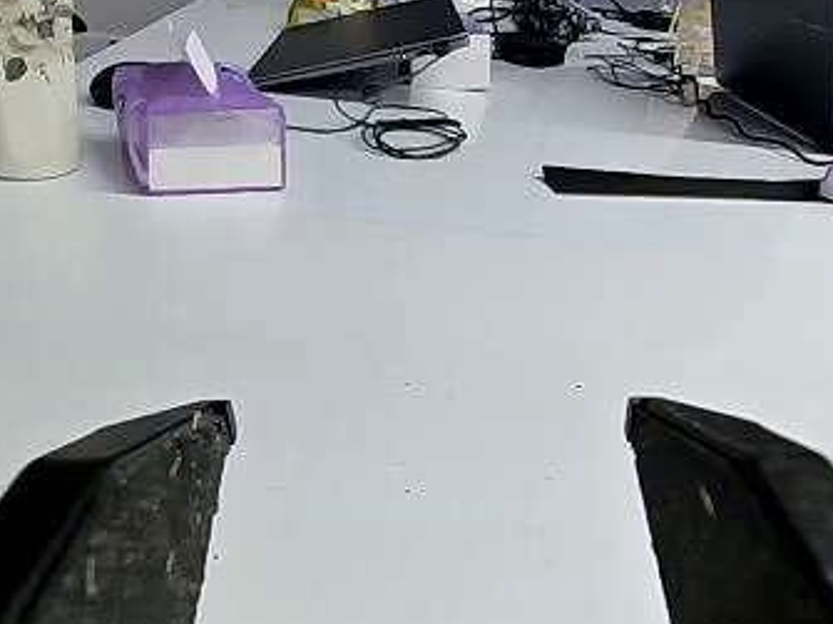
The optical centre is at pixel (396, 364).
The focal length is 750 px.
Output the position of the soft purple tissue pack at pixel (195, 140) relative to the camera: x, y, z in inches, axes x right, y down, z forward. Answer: (-5.7, -6.0, 19.8)
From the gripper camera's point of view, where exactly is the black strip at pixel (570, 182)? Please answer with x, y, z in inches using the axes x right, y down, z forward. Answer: (5.2, -6.2, 24.9)
